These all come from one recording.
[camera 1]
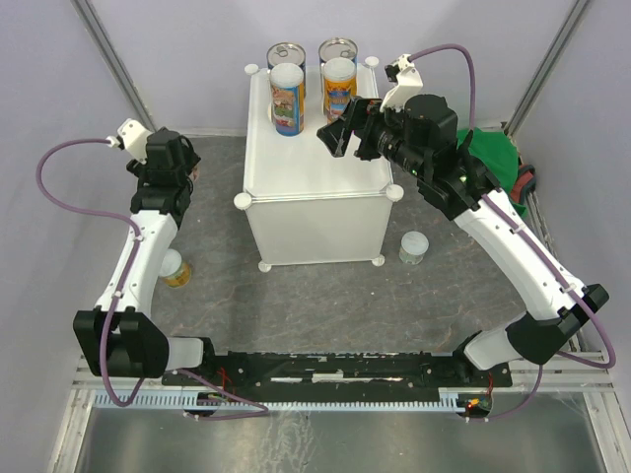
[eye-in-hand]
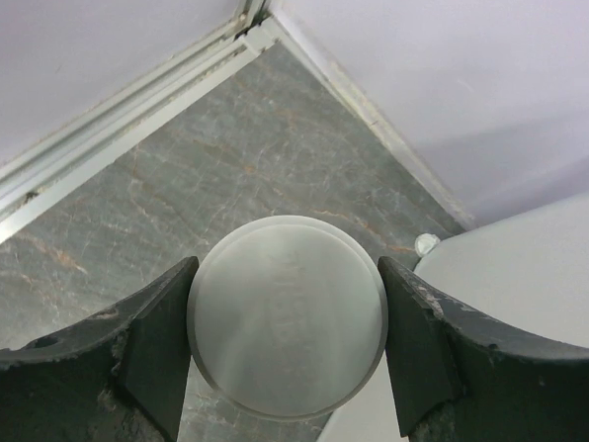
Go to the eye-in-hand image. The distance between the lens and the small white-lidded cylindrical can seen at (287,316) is one hundred twenty millimetres.
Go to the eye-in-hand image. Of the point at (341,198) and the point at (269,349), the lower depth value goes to the point at (269,349).
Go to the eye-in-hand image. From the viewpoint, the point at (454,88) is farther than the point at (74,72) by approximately sixty-five millimetres.
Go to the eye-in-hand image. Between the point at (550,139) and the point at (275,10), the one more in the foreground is the point at (550,139).
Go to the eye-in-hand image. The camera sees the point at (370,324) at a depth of one hundred twenty-one millimetres.
